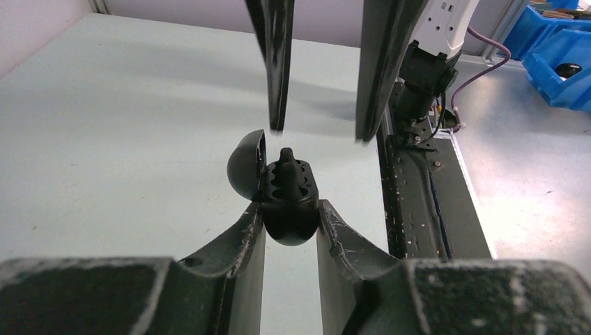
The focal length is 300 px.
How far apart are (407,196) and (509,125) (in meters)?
0.33

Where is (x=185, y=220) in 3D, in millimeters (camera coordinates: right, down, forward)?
(-151, 70, 402)

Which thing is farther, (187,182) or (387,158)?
(387,158)

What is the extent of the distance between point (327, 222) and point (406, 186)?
0.40 m

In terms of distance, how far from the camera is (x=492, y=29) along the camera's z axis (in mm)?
776

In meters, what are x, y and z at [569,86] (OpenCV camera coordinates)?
(0.575, -0.173, 0.630)

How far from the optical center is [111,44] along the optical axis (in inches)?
26.13

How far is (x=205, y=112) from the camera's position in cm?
54.7

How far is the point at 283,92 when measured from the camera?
108 millimetres

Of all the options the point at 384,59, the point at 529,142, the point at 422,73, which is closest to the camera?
the point at 384,59

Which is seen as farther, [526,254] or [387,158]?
[387,158]

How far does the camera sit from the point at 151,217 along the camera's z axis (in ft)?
1.31

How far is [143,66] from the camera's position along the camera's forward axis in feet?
2.04

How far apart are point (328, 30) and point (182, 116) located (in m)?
0.47

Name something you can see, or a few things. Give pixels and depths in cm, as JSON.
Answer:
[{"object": "black rail", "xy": [418, 202], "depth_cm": 45.6}, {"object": "black earbud", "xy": [286, 159], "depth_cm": 13.7}, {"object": "black charging case", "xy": [289, 229], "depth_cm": 12.0}]

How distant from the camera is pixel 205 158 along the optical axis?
476mm

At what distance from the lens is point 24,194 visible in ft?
1.32

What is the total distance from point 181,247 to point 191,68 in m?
0.41
